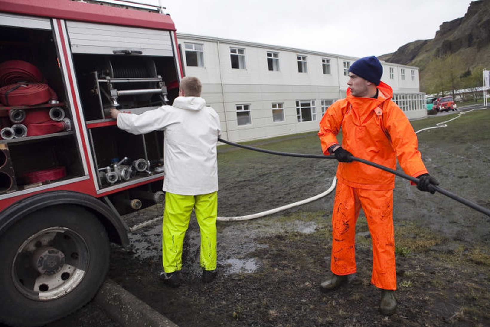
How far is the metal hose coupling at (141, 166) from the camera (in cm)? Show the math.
Edge pixels: (132, 165), (149, 165)
Actual span ≈ 19.2 cm
Span in the image = 149 - 132 = 17 px
Focal length ≈ 310 px
Depth = focal length * actual span / span in the image = 310 * 19.2 / 17 = 350.1 cm
